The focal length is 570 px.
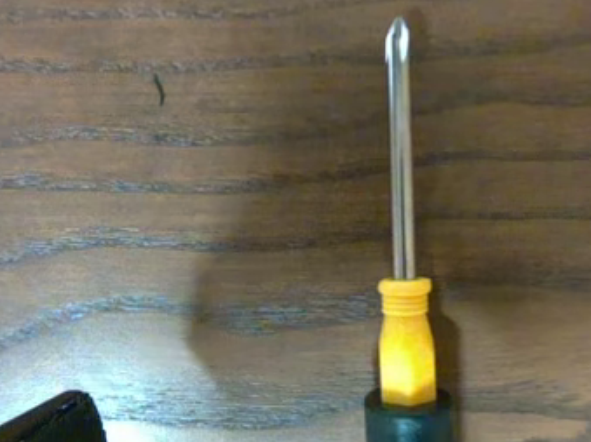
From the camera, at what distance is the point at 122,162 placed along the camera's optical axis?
0.123m

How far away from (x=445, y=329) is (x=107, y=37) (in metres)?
0.093

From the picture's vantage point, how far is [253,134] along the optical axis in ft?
0.393

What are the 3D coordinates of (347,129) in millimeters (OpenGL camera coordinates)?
(11, 19, -118)

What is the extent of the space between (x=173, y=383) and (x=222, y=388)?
1.1cm

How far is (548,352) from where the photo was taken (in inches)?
4.52

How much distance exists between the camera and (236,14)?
11.9cm

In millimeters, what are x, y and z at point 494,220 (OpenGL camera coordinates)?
(42, 0, -115)

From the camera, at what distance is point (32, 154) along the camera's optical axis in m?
0.125

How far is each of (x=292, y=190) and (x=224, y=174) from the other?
0.048ft

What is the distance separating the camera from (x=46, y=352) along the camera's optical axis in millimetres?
127

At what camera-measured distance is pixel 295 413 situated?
0.121 metres

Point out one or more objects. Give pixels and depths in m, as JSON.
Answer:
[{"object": "screwdriver", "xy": [407, 338], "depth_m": 0.106}]

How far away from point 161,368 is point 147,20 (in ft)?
0.240

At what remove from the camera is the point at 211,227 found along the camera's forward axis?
0.399ft
